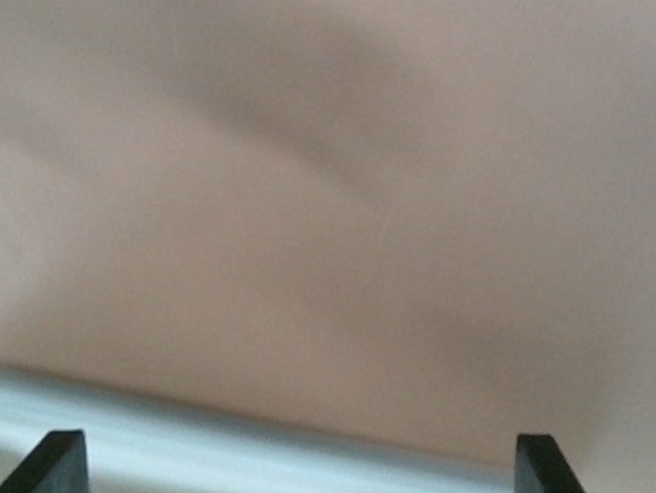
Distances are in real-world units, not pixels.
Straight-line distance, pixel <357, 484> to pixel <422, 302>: 9.1 cm.
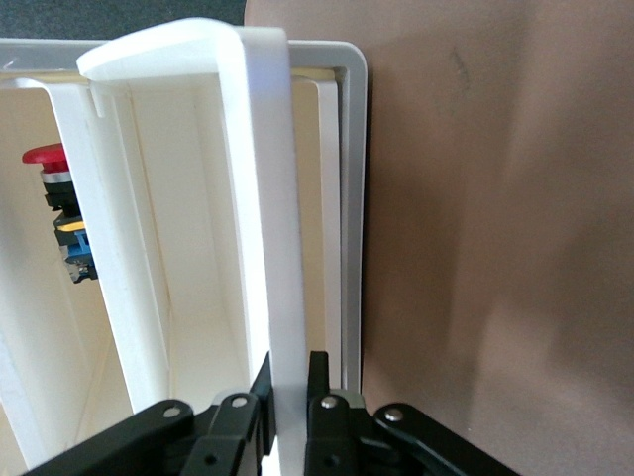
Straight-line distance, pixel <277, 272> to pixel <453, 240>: 9.1 cm.
